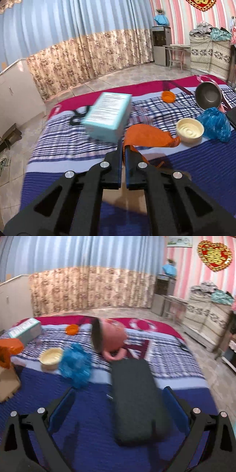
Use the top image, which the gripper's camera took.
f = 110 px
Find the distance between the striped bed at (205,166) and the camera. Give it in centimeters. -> The depth is 13.2 centimeters.
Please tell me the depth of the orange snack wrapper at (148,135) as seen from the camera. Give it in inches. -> It's about 5.4 inches away.
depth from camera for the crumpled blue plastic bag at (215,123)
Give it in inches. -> It's about 6.2 inches away.
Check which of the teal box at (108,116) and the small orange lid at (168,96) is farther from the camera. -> The small orange lid, I'd say.
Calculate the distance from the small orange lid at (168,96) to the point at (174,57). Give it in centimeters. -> Around 252.8 centimeters, point to point.
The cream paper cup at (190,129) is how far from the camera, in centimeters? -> 19.3 centimeters from the camera.
